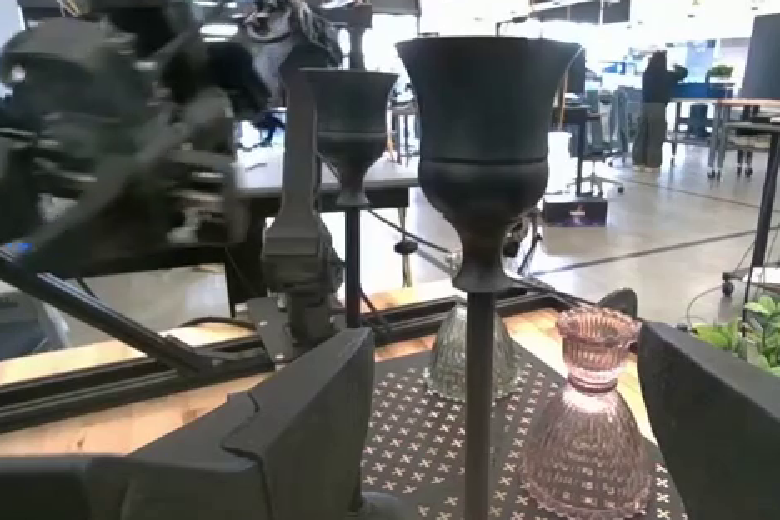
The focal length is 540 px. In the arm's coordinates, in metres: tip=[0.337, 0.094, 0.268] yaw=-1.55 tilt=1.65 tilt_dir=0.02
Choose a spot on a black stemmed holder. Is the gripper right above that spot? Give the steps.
Black stemmed holder: pixel (485, 80)
Where the gripper would land: (509, 347)
Gap right in the image ≈ -0.005 m
Gap up in the image ≈ -0.010 m, ignoring height (the point only appears above the landing spot because of the viewpoint)
Image right, in the arm's axes = (cos(yaw), sin(yaw)) = (cos(-1.55), sin(-1.55)) = (0.021, -1.000)
Image up, in the arm's axes = (-sin(yaw), cos(yaw)) = (1.000, 0.021)
Move = gap right × image right + gap up × image up = -0.005 × (0.021, -1.000) + (-0.010) × (1.000, 0.021) = (-0.010, 0.005) m
Target = tip + move = (0.337, 0.094) + (-0.010, 0.005) = (0.327, 0.099) m
Distance to move = √((-0.010)² + 0.005²) = 0.011 m
Lined up (within 0.02 m)? 0.011 < 0.02, so yes
